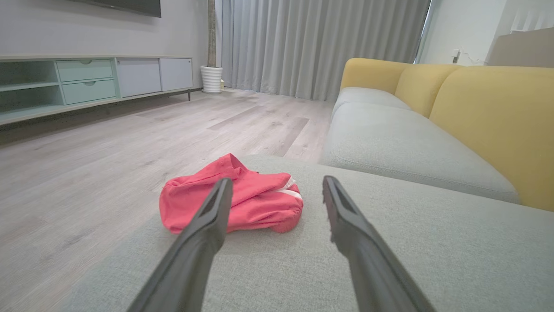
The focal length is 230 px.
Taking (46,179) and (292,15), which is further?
(292,15)

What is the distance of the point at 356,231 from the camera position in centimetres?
7.4

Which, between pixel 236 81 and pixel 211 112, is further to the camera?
pixel 236 81

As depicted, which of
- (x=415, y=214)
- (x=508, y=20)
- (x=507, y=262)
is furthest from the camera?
(x=508, y=20)

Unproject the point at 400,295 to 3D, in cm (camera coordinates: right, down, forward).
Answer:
(3.0, 3.4, 5.3)

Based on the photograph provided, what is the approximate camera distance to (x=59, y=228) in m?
0.77

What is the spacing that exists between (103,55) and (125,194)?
1.33 m

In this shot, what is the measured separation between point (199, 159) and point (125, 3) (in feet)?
6.07

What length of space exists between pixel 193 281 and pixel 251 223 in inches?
9.27

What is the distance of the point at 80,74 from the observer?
159.2 cm

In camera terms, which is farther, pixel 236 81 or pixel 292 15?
pixel 236 81

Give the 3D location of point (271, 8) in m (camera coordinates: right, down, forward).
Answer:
(-0.085, -2.278, 3.580)

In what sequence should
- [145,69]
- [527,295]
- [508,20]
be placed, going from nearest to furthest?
[527,295]
[508,20]
[145,69]

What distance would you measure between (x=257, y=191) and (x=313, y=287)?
0.14 metres

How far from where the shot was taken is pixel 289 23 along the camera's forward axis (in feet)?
11.76

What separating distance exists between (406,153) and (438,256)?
0.49 meters

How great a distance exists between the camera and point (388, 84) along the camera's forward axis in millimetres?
2658

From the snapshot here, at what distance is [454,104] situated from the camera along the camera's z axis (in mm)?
1209

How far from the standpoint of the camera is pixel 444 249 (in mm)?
300

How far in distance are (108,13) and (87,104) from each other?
0.94 metres

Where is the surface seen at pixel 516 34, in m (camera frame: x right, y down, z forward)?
(1.408, -0.720, 1.285)

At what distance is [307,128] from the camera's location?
7.199 feet

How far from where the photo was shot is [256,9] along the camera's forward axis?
3.64 m
